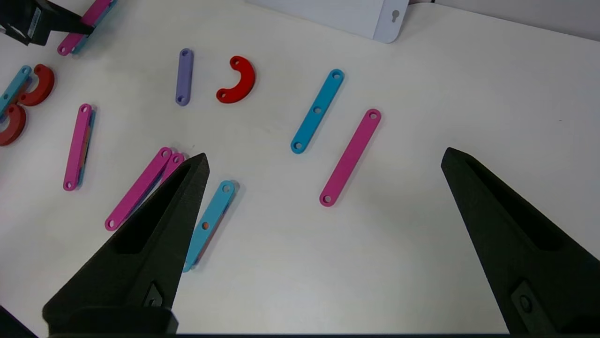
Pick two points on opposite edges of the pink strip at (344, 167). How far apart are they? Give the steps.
Physical size: about 13.1 cm
Endpoints: (324, 206), (376, 110)
Apparent size = sqrt((376 - 324)^2 + (206 - 110)^2) = 109 px
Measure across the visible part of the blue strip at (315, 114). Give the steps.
Physical size: about 12.0 cm
Endpoints: (294, 152), (340, 70)
Apparent size = sqrt((340 - 294)^2 + (152 - 70)^2) = 94 px
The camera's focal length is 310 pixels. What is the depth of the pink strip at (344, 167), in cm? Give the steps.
Depth = focal length * physical size / apparent size = 310 * 13.1 / 109 = 37.3 cm
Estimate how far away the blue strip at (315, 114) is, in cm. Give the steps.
Depth = focal length * physical size / apparent size = 310 * 12.0 / 94 = 39.6 cm
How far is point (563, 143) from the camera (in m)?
0.320
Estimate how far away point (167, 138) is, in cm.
41.7
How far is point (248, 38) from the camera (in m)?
0.431
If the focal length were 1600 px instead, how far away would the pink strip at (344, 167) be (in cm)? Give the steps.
Depth = focal length * physical size / apparent size = 1600 * 13.1 / 109 = 192.3 cm
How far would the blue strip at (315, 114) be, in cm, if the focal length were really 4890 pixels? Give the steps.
Depth = focal length * physical size / apparent size = 4890 * 12.0 / 94 = 624.3 cm
